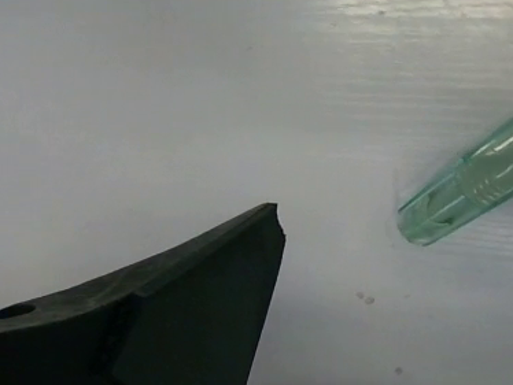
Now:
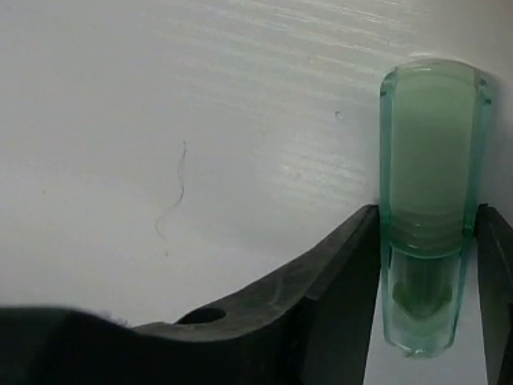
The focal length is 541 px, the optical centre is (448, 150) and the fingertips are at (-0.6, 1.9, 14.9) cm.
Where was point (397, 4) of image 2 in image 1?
[511, 53]
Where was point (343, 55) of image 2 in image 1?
[484, 92]
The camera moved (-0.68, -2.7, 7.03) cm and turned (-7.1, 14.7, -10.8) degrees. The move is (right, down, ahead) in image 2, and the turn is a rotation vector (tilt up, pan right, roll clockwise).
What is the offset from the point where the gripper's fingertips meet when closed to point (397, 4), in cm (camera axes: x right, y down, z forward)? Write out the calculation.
Same point in image 1: (511, 53)
Lens distortion: small
Corrected for the turn = (511, 53) rotated by (7.1, -14.7, 10.8) degrees = (396, -17)
Shift in y = -17 - 4 = -21 px
Pixels from centre = -17 - 150 = -167 px
Depth = (focal length * move down - pixels from centre * move ahead) / shift = (541 * (-2.7) - (-167) * 7.03) / (-21) = (-1460.7 - (-1174.01)) / (-21) = -286.69 / (-21) = 13.7 cm
Right of the camera = (x - centre x) * depth / focal length = (397 - 448) * 13.7 / 541 = -1.3 cm
Down from the camera = (y - centre y) * depth / focal length = (4 - 150) * 13.7 / 541 = -3.7 cm
Offset = (right, down, depth) - fingertips = (-1.3, -3.7, 13.7) - (-0.6, 1.9, 14.9) = (-0.7, -5.6, -1.2) cm
Between the fingers? no
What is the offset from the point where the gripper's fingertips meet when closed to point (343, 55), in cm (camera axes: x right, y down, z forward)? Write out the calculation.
Same point in image 1: (484, 92)
Lens distortion: small
Corrected for the turn = (484, 92) rotated by (7.1, -14.7, 10.8) degrees = (361, 16)
Shift in y = 16 - 55 = -39 px
Pixels from centre = 16 - 150 = -134 px
Depth = (focal length * move down - pixels from centre * move ahead) / shift = (541 * (-2.7) - (-134) * 7.03) / (-39) = (-1460.7 - (-942.02)) / (-39) = -518.68 / (-39) = 13.3 cm
Right of the camera = (x - centre x) * depth / focal length = (343 - 448) * 13.3 / 541 = -2.6 cm
Down from the camera = (y - centre y) * depth / focal length = (55 - 150) * 13.3 / 541 = -2.3 cm
Offset = (right, down, depth) - fingertips = (-2.6, -2.3, 13.3) - (-0.6, 1.9, 14.9) = (-2.0, -4.2, -1.6) cm
Between the fingers? no
